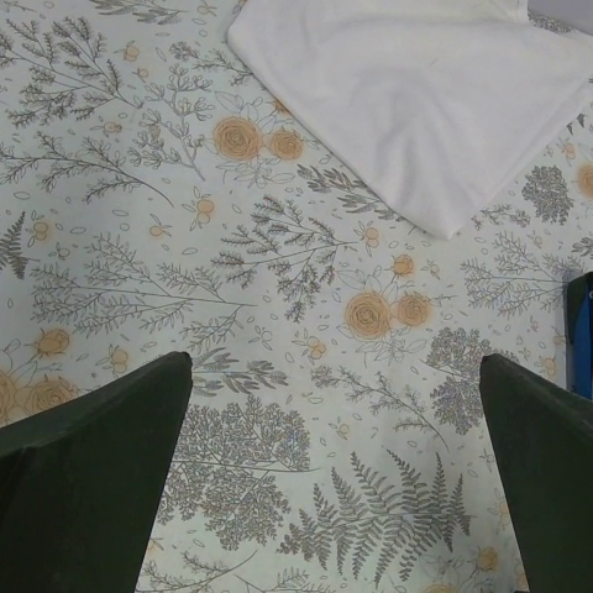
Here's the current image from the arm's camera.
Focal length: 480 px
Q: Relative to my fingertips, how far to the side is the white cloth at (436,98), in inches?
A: right by 3.5
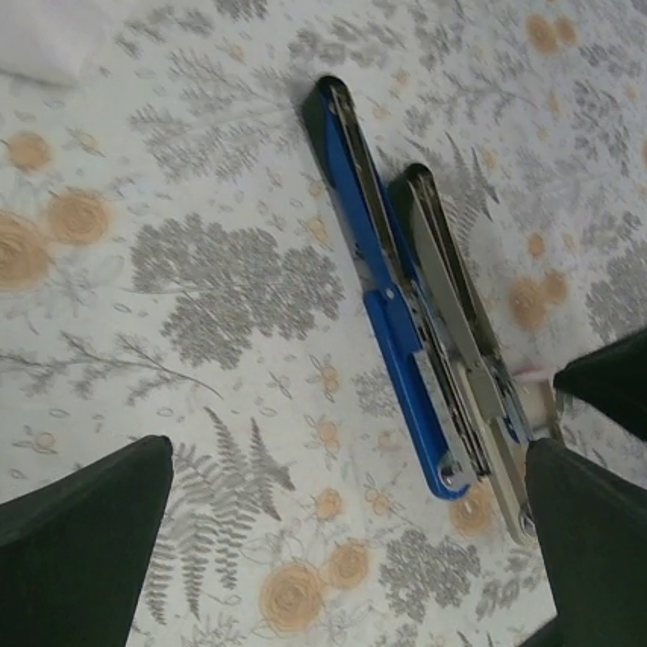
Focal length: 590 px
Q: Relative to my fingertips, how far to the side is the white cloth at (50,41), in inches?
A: left by 5.7
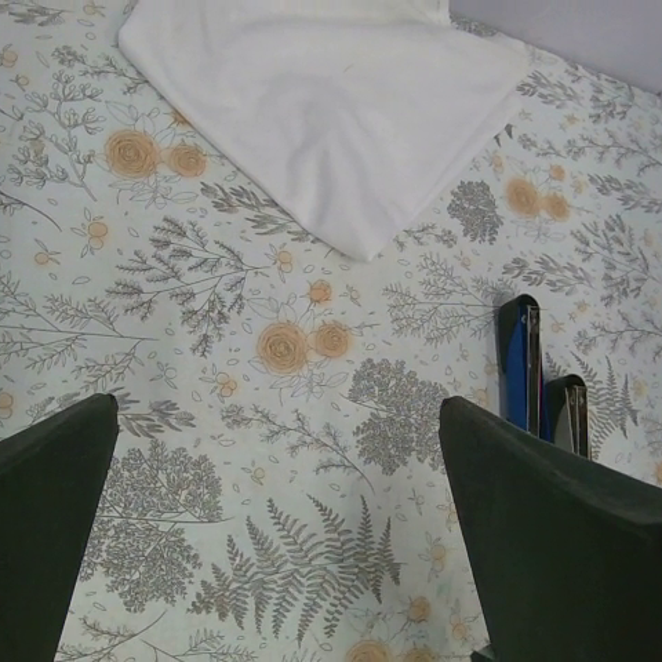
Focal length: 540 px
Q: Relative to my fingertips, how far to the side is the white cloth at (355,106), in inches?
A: right by 2.4
